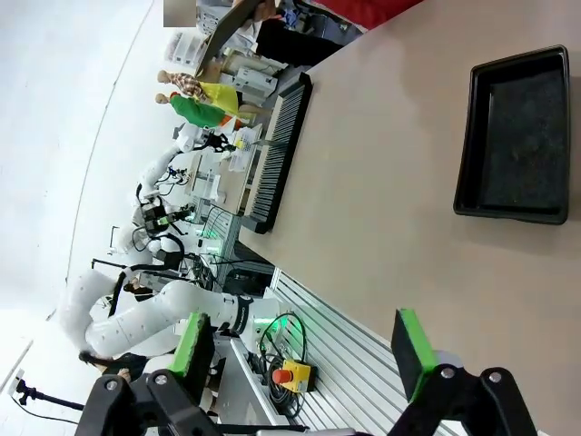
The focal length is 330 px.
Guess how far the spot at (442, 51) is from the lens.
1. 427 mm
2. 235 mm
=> 1.
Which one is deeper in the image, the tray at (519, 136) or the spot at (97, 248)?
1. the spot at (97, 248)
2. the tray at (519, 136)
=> 1.
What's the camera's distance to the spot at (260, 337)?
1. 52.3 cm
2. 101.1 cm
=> 2.
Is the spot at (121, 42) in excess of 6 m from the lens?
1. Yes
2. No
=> 2.
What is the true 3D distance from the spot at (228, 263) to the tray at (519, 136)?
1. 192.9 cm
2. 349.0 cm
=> 1.
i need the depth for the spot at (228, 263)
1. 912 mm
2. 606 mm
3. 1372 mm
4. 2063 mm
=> 4.
